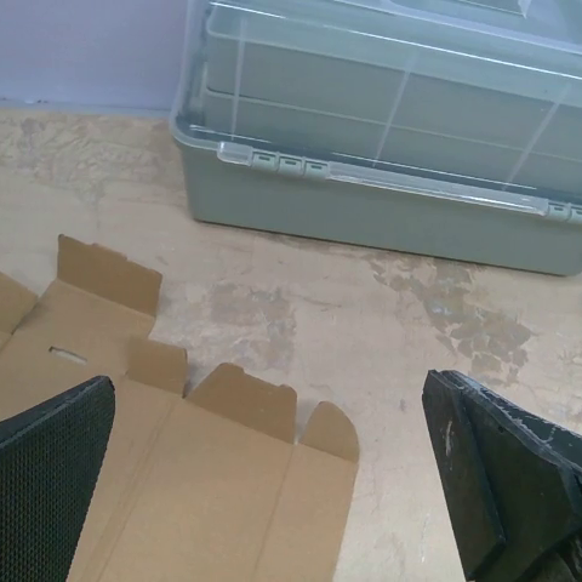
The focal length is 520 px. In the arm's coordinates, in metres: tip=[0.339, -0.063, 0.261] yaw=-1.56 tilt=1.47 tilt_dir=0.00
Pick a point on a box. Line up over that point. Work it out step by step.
Box: pixel (220, 506)
Going straight down, the gripper lands at: (229, 546)
Error right in the picture ≈ -0.009 m
Error up in the picture ≈ 0.025 m
Picture right, in the arm's axes = (cos(yaw), sin(yaw)) = (cos(-1.56), sin(-1.56)) = (0.011, -1.000)
Picture up, in the arm's axes = (-sin(yaw), cos(yaw)) = (1.000, 0.011)
Move = error right * picture right + error up * picture up = -0.009 * (0.011, -1.000) + 0.025 * (1.000, 0.011) = (0.025, 0.009) m
New position = tip + move = (0.339, -0.063) + (0.025, 0.009) = (0.364, -0.054) m
Distance to move = sqrt(0.025^2 + 0.009^2) = 0.027 m
Lined up before the move (within 0.02 m)? 0.027 >= 0.02, so no
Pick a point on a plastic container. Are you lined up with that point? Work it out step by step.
Plastic container: pixel (559, 102)
Going straight down, the gripper lands at: (229, 546)
Error right in the picture ≈ 0.194 m
Error up in the picture ≈ 0.252 m
Picture right, in the arm's axes = (cos(yaw), sin(yaw)) = (cos(-1.56), sin(-1.56)) = (0.011, -1.000)
Picture up, in the arm's axes = (-sin(yaw), cos(yaw)) = (1.000, 0.011)
Move = error right * picture right + error up * picture up = 0.194 * (0.011, -1.000) + 0.252 * (1.000, 0.011) = (0.254, -0.191) m
New position = tip + move = (0.339, -0.063) + (0.254, -0.191) = (0.593, -0.254) m
Distance to move = sqrt(0.254^2 + (-0.191)^2) = 0.318 m
Lined up (within 0.02 m)? 0.318 >= 0.02, so no
